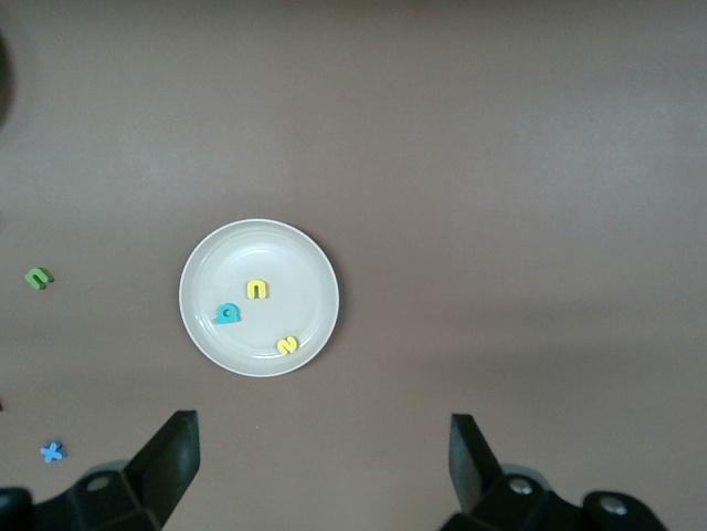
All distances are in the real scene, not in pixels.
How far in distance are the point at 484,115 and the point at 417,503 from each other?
1.712 ft

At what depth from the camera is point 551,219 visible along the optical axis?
541 mm

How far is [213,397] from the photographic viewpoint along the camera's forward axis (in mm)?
570

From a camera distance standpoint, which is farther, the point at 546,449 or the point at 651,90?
the point at 546,449

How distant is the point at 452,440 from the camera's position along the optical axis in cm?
14.4

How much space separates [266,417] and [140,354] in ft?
0.61

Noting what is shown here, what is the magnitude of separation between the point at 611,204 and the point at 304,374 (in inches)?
17.78

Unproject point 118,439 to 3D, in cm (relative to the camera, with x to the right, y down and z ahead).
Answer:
(-32.4, 23.5, 57.8)

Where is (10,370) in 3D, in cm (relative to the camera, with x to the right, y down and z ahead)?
(-46.2, 13.7, 56.6)

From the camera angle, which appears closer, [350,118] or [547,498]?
[547,498]

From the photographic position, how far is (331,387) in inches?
22.32

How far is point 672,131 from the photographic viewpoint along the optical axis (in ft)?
1.73

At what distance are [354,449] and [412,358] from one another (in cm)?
14.9

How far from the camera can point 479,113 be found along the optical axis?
527 mm

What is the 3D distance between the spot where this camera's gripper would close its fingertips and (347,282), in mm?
389

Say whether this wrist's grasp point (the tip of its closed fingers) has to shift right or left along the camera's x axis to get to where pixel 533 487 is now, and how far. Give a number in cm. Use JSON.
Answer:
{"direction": "right", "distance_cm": 5.4}

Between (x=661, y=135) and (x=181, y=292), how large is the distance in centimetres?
62.8

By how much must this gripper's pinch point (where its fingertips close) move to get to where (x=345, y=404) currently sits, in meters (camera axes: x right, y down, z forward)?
(-0.004, 0.123, 0.406)

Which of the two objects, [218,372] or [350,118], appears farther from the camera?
[218,372]

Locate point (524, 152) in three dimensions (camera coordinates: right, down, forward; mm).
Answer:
(210, -144, 532)

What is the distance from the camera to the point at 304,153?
0.53 metres

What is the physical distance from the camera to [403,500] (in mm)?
584

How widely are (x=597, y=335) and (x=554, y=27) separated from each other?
15.41 inches

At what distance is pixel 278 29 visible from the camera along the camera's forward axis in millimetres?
517

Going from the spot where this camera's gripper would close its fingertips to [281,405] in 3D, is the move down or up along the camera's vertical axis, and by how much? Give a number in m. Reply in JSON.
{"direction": "down", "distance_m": 0.125}
